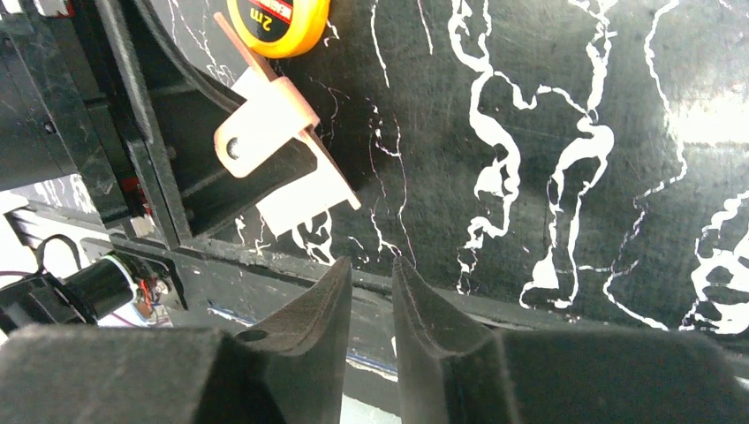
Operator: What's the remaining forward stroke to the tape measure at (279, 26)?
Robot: Along the gripper's pointing direction, the tape measure at (279, 26) lies ahead of the fingertips by 4.9 inches.
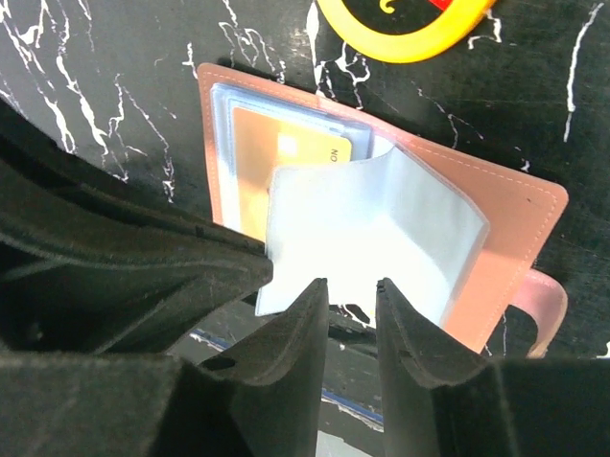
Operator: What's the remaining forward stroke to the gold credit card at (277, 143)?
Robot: Along the gripper's pointing direction, the gold credit card at (277, 143) lies ahead of the fingertips by 2.4 inches.
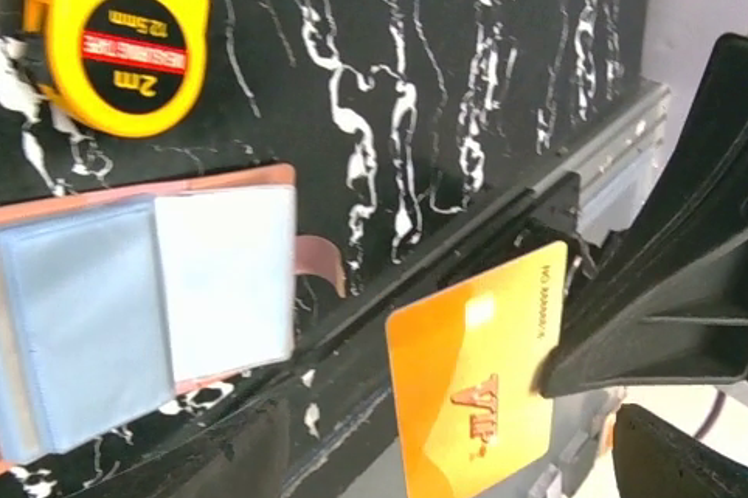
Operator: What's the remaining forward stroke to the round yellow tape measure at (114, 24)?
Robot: Along the gripper's pointing direction, the round yellow tape measure at (114, 24) lies ahead of the fingertips by 5.3 inches.
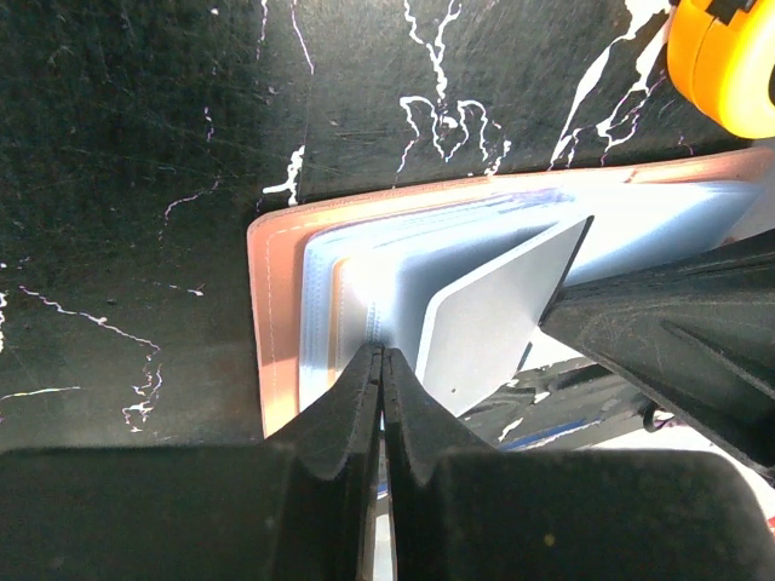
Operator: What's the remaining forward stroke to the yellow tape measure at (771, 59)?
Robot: Along the gripper's pointing direction, the yellow tape measure at (771, 59) lies ahead of the fingertips by 0.6 inches.
